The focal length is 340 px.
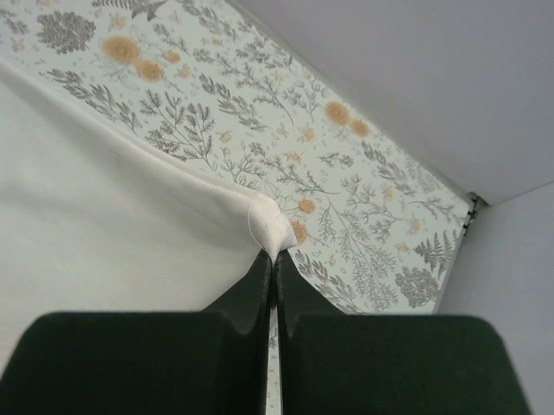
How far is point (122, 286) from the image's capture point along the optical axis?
0.670ft

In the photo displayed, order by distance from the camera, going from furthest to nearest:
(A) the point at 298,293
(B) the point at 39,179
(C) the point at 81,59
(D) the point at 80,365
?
(C) the point at 81,59
(B) the point at 39,179
(A) the point at 298,293
(D) the point at 80,365

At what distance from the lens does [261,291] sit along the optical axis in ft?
0.309

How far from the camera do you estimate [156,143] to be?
0.376m

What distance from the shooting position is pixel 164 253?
0.204 m

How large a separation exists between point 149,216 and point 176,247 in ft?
0.087

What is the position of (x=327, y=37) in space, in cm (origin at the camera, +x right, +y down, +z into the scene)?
(7.1, -24.6, 47.8)

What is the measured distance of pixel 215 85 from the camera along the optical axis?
0.434 metres

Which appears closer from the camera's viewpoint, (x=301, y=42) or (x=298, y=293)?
(x=298, y=293)

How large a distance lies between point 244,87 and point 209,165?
0.130 meters

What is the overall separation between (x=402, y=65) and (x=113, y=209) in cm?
41.1

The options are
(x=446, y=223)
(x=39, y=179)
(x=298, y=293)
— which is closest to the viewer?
(x=298, y=293)

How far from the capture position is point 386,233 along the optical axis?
0.449 meters

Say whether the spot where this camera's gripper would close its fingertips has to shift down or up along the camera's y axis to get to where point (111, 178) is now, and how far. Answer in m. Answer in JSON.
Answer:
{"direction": "up", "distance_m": 0.040}

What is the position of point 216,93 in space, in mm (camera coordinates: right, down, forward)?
(-77, -149, 429)

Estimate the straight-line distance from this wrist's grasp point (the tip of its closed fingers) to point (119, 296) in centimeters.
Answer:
11.2

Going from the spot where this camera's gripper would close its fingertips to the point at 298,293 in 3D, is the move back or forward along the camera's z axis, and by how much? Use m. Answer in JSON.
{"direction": "back", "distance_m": 0.056}

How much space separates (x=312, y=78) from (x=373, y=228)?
9.39 inches

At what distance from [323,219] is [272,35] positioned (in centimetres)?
29.1

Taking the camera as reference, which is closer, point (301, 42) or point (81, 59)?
point (81, 59)

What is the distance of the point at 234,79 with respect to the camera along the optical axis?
44.7cm

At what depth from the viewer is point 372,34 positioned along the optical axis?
1.450ft

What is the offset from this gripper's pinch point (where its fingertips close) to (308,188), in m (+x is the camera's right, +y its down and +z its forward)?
(0.041, -0.048, 0.281)

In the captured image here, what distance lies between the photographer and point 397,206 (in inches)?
18.64

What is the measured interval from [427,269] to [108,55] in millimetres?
478

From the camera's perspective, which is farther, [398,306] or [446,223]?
[446,223]

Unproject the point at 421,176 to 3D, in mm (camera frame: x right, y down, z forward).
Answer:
(219, -52, 512)
